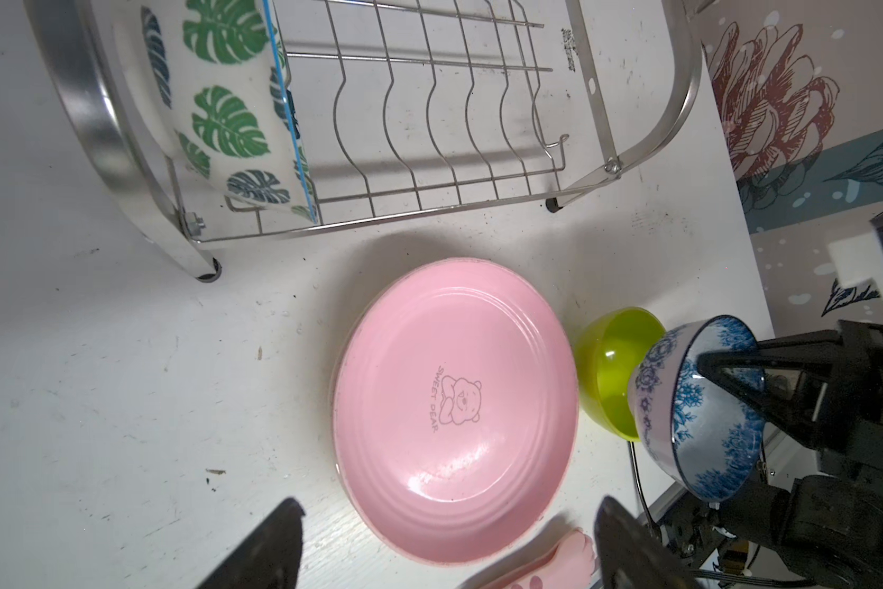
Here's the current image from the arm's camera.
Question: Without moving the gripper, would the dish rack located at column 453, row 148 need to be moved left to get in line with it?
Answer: yes

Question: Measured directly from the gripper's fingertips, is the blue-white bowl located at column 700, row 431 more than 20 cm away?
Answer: yes

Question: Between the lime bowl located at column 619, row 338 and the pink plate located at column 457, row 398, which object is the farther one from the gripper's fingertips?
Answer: the lime bowl

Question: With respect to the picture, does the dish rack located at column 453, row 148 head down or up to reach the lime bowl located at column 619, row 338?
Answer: down

